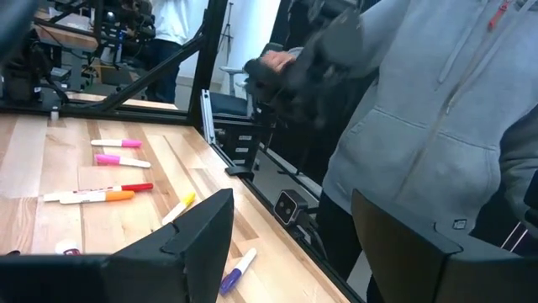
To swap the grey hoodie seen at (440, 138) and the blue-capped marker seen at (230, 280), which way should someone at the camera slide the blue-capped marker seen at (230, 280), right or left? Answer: right
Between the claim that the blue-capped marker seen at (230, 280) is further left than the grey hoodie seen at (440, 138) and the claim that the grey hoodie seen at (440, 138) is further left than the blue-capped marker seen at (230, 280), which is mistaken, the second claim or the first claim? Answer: the second claim
